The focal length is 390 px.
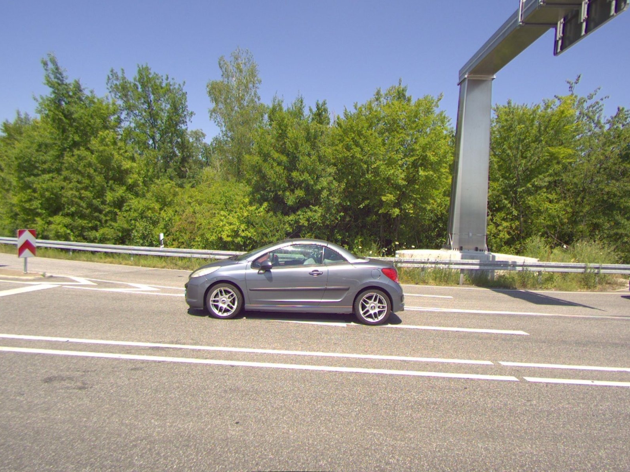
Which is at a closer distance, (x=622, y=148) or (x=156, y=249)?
(x=156, y=249)

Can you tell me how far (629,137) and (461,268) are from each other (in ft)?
35.2

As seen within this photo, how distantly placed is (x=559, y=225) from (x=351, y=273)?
1927 cm

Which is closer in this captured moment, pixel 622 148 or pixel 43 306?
pixel 43 306

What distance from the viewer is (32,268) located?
1290 centimetres

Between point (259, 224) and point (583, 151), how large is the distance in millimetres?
15930

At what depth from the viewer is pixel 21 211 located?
20.2m

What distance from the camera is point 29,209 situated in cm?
2032

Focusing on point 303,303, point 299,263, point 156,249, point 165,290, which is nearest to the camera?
point 303,303

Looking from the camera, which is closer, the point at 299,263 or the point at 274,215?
the point at 299,263

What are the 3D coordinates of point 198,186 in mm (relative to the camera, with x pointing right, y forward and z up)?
(-6819, 22296, 2785)

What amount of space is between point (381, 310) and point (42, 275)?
9.51 metres

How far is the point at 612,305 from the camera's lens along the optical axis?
32.8 feet

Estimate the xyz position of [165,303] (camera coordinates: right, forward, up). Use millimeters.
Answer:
(-3017, 7628, -1313)

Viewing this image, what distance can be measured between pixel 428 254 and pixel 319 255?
31.0ft

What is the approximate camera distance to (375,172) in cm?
1841

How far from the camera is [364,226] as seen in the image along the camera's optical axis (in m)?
19.4

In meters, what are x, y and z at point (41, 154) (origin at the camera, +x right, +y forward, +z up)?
(-14.81, 20.21, 4.22)

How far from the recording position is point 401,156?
17095 millimetres

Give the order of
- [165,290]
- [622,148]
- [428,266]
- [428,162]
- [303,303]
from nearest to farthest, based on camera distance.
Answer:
[303,303] → [165,290] → [428,266] → [428,162] → [622,148]

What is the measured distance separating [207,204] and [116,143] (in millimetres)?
6265

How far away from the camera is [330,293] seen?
6.62m

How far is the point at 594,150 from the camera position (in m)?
19.7
